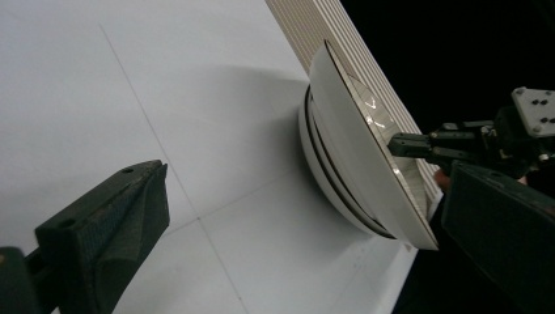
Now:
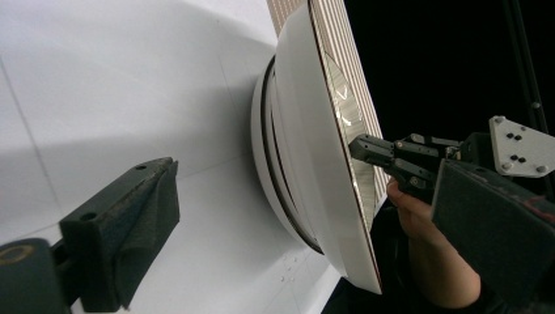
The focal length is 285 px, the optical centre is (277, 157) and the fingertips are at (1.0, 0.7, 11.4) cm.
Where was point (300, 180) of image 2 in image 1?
[355, 179]
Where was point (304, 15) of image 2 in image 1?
[324, 52]
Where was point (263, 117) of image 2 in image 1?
[311, 134]
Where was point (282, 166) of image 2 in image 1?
[336, 170]
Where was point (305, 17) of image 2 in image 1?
[325, 54]
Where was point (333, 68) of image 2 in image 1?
[358, 86]
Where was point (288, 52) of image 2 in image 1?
[320, 82]
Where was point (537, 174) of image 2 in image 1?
out of view
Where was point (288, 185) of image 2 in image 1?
[345, 184]
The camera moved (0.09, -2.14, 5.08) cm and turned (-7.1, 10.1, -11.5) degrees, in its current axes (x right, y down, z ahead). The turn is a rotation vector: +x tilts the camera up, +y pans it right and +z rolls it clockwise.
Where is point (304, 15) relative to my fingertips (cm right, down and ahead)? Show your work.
In image 1: (324, 52)
Lens distortion: small
With the camera's turn undone = (324, 52) rotated by (7.1, -10.1, 11.5) degrees = (299, 20)
Parallax in x = 299 - 304 = -5 px, too small to triangulate
Estimated depth ≈ 12.9 cm
Right of the camera = (x - centre x) × depth / focal length = (304 - 277) × 12.9 / 285 = 1.2 cm
Down from the camera = (y - centre y) × depth / focal length = (15 - 157) × 12.9 / 285 = -6.4 cm
Offset = (right, down, depth) - fingertips = (1.2, -6.4, 12.9) - (1.0, 0.7, 11.4) = (0.2, -7.1, 1.5) cm
Between the fingers? no
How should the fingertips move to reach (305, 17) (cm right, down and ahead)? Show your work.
In image 1: (325, 54)
Lens distortion: small
With the camera's turn undone = (325, 54) rotated by (7.1, -10.1, 11.5) degrees = (299, 22)
Parallax in x = 299 - 305 = -6 px, too small to triangulate
Estimated depth ≈ 12.7 cm
Right of the camera = (x - centre x) × depth / focal length = (305 - 277) × 12.7 / 285 = 1.2 cm
Down from the camera = (y - centre y) × depth / focal length = (17 - 157) × 12.7 / 285 = -6.2 cm
Offset = (right, down, depth) - fingertips = (1.2, -6.2, 12.7) - (1.0, 0.7, 11.4) = (0.2, -6.9, 1.3) cm
Between the fingers? no
